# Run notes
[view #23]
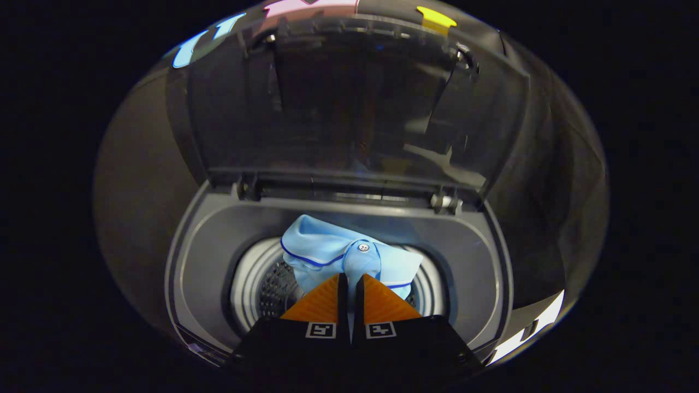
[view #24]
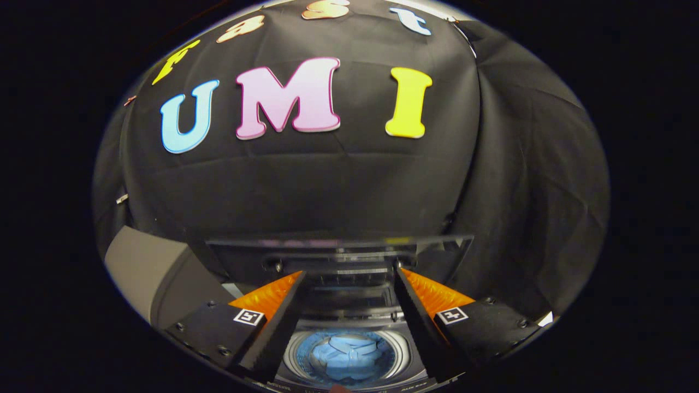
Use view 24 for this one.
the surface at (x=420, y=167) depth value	61.6 centimetres
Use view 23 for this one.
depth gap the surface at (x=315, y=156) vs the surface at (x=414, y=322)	14.1 centimetres
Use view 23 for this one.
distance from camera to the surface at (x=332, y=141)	19.2 centimetres
